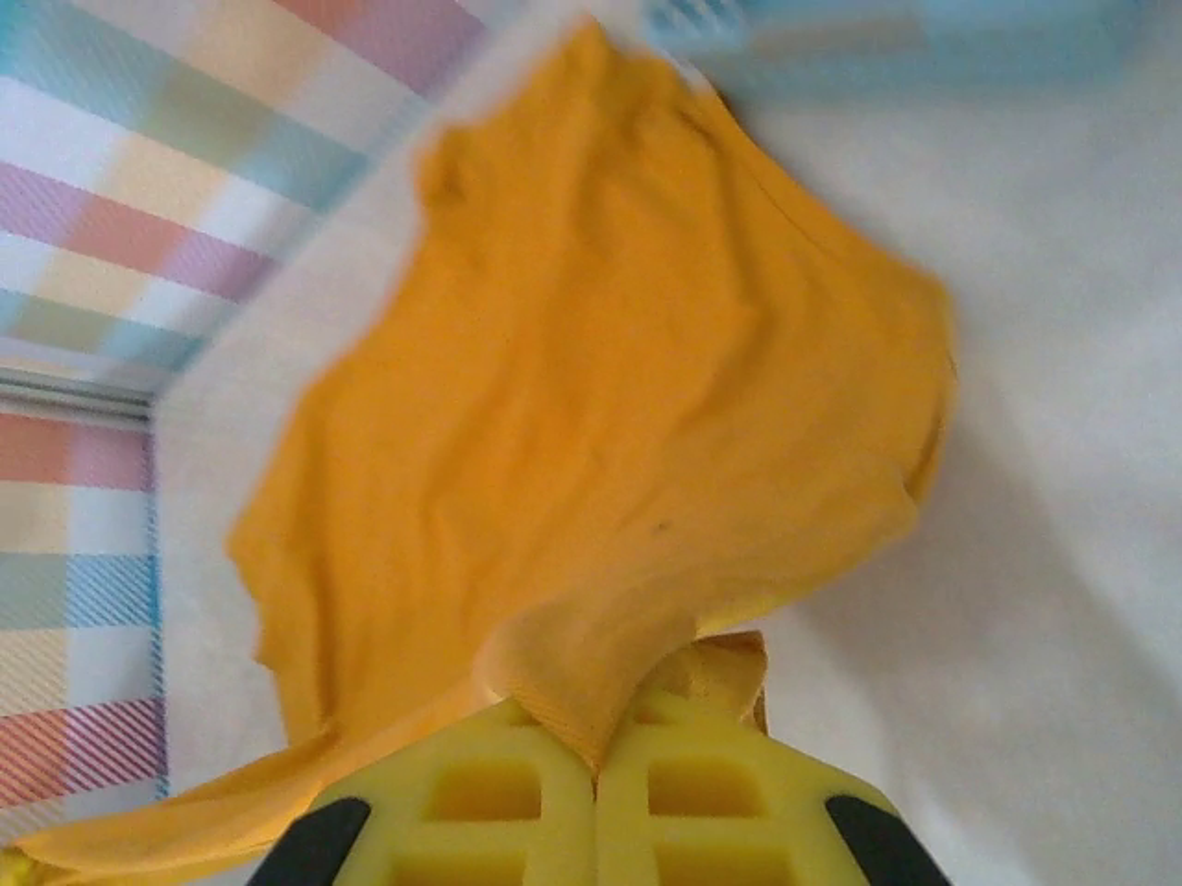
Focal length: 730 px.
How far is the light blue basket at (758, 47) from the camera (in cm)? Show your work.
Physical size ≈ 20.0 cm
Opposite edges: (660, 48), (1129, 48)
Size in the image = 1129 − 660 = 469 px
Distance = focal length × physical size ÷ size in the image = 730 × 20.0 ÷ 469 = 31.1 cm
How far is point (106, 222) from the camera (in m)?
0.690
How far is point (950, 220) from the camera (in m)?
0.336
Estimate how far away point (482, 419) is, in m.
0.511
